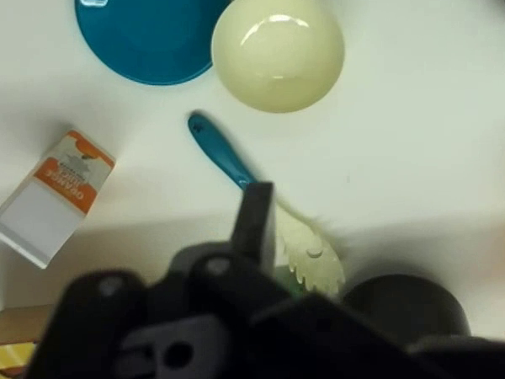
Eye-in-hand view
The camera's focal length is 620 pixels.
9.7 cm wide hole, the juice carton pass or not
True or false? true
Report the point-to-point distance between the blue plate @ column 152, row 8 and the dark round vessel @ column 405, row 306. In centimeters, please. 26.9
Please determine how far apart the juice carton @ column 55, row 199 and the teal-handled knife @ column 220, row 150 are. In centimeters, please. 11.2
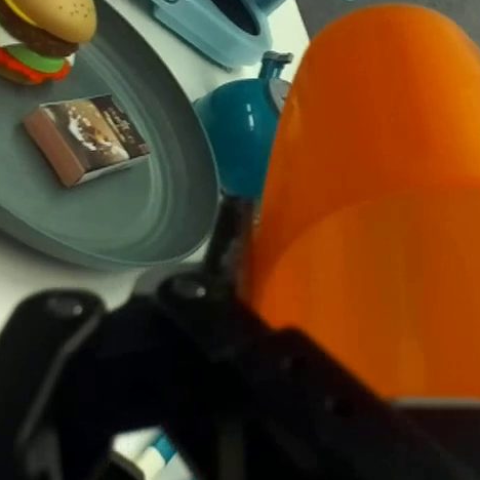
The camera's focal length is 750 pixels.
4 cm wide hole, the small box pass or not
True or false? false
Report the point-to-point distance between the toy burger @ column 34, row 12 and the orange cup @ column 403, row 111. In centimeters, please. 32.1
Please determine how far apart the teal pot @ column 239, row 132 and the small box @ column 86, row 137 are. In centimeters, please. 17.3
